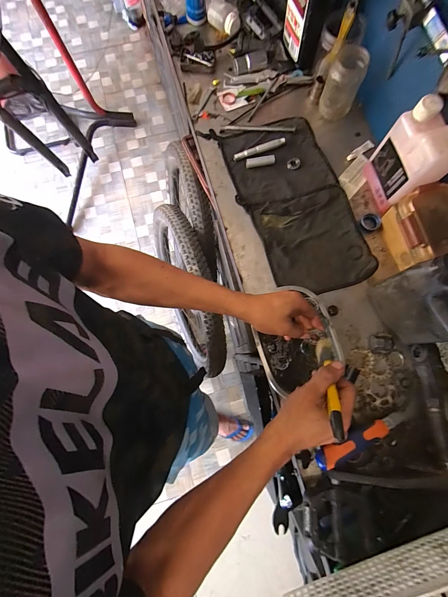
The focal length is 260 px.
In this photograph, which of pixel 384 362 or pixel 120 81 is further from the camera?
pixel 120 81

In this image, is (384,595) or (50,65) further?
(50,65)

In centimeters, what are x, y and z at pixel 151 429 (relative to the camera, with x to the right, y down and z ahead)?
(-9.0, 16.3, 32.9)

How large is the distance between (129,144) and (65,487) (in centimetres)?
183.7

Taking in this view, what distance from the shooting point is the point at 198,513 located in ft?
1.06

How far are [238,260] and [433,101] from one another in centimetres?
41.8

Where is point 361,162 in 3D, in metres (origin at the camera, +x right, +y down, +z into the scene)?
(0.319, -0.315, 0.609)

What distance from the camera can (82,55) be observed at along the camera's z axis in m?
1.68

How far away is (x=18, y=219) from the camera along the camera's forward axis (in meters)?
0.25

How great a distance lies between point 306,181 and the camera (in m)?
0.60

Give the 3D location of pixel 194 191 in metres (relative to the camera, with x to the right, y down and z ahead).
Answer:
(-0.089, -0.327, 0.801)

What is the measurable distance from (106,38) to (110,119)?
697 mm

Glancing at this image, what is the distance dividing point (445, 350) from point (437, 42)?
497mm

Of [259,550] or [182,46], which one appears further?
[259,550]

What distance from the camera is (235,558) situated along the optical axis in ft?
3.79

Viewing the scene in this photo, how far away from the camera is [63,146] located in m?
1.55

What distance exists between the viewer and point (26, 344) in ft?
0.60

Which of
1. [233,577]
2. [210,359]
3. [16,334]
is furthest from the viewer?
[233,577]

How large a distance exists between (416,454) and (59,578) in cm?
56.4

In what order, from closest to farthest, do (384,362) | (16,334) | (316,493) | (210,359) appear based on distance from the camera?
1. (16,334)
2. (316,493)
3. (384,362)
4. (210,359)

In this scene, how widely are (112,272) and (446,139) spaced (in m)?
0.56

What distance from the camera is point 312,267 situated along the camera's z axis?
563mm

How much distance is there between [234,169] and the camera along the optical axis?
61.0 cm
